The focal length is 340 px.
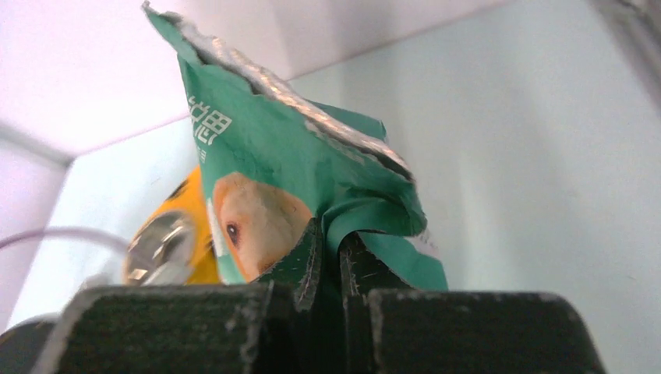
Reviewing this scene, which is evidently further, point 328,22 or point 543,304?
point 328,22

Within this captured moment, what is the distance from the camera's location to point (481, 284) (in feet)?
1.183

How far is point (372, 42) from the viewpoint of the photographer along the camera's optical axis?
57.1cm

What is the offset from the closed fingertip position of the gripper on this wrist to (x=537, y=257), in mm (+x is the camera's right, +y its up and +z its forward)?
(216, -56, 201)

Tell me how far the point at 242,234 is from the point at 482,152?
0.359 meters

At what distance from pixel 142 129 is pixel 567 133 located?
805mm

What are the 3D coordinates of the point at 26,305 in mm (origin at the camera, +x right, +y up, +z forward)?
(-615, -234, 667)

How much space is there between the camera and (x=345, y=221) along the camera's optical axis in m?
0.124

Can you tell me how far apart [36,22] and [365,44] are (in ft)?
1.734

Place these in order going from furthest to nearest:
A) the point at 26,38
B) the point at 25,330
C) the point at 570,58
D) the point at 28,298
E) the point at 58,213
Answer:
the point at 58,213 > the point at 28,298 > the point at 26,38 > the point at 570,58 > the point at 25,330

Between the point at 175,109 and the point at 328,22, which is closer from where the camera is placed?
the point at 328,22

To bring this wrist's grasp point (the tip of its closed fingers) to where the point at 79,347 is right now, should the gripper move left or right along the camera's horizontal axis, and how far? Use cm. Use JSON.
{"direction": "left", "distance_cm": 2.4}

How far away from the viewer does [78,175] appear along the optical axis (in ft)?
2.646

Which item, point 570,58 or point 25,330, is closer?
point 25,330

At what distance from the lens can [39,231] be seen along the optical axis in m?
0.788

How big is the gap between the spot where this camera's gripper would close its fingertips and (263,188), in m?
0.039

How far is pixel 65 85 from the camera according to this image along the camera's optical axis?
2.099 ft

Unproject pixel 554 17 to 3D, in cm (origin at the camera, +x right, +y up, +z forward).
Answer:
(31.1, 24.1, 46.6)

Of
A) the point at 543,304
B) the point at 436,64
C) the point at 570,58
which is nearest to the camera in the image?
the point at 543,304

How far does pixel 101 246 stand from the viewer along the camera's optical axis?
65.3 cm

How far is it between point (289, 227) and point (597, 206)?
35.6 centimetres

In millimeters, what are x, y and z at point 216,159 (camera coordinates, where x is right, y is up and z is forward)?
(-60, 15, 172)

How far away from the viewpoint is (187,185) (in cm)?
55.7

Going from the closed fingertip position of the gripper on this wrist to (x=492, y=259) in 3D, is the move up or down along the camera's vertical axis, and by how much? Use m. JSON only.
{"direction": "down", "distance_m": 0.061}

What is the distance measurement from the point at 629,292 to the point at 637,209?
0.280 ft

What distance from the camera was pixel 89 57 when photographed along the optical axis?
0.586 meters
